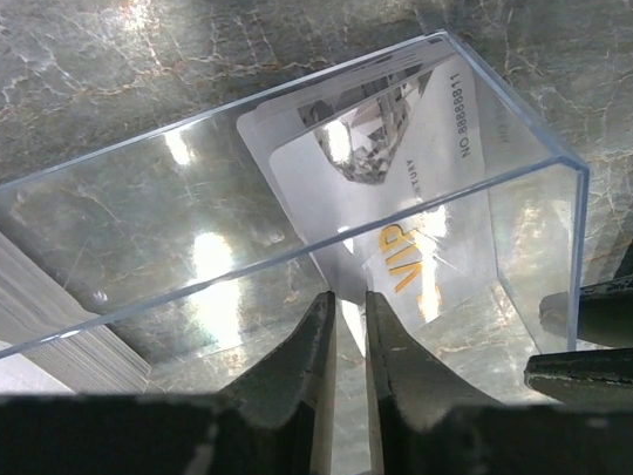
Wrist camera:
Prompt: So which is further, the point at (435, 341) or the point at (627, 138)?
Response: The point at (435, 341)

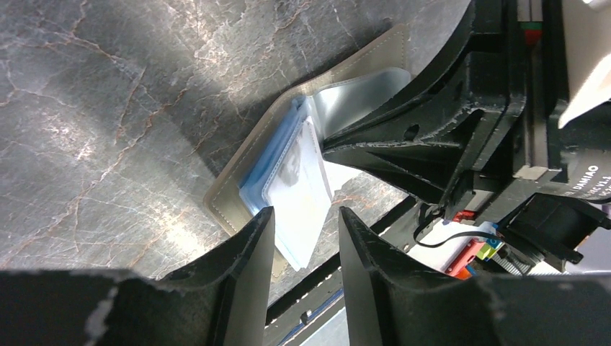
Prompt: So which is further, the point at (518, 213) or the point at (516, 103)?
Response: The point at (518, 213)

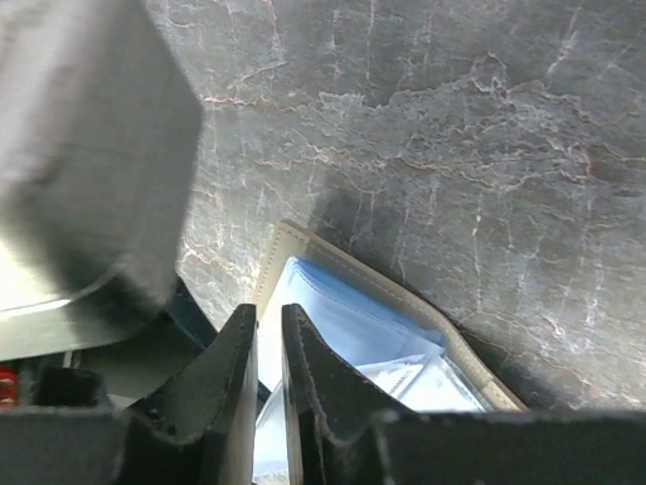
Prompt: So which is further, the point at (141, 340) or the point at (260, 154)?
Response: The point at (260, 154)

